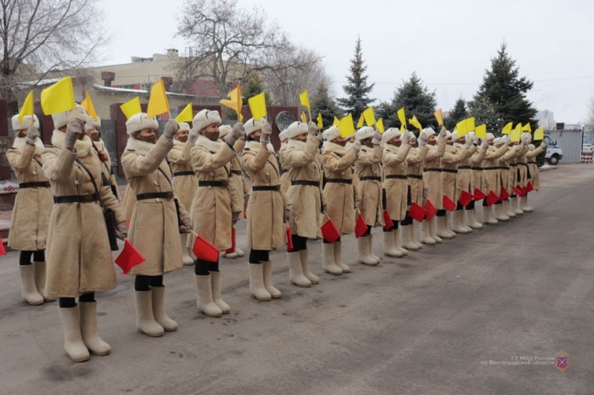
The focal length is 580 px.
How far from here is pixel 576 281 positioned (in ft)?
24.5

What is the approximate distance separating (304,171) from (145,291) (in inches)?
105

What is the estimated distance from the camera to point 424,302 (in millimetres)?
6508

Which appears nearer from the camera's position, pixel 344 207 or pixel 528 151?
pixel 344 207

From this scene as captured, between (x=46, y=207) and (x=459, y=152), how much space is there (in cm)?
704

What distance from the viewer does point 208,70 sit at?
42.2 m

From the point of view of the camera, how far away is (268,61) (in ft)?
131

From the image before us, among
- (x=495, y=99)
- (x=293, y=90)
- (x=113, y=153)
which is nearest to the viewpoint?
(x=113, y=153)

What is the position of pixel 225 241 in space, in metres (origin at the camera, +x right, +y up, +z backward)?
(-0.75, -0.46, -6.12)

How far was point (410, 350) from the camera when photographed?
4953 mm

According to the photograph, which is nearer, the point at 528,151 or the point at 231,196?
the point at 231,196

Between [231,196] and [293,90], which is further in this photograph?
[293,90]

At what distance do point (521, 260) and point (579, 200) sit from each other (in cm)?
962

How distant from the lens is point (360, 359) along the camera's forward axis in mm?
4750

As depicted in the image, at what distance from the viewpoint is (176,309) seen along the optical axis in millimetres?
6191

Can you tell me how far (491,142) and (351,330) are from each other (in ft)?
28.1

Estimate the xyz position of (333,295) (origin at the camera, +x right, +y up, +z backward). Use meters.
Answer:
(0.42, -1.14, -6.81)

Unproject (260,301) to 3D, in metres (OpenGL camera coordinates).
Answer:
(-0.41, -1.16, -6.50)

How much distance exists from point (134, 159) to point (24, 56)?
850 inches

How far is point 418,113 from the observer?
2161 cm

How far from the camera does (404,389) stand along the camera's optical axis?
4.17 metres

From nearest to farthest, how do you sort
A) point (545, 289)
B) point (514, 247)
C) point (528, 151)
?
1. point (545, 289)
2. point (514, 247)
3. point (528, 151)

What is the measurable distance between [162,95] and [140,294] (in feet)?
5.94
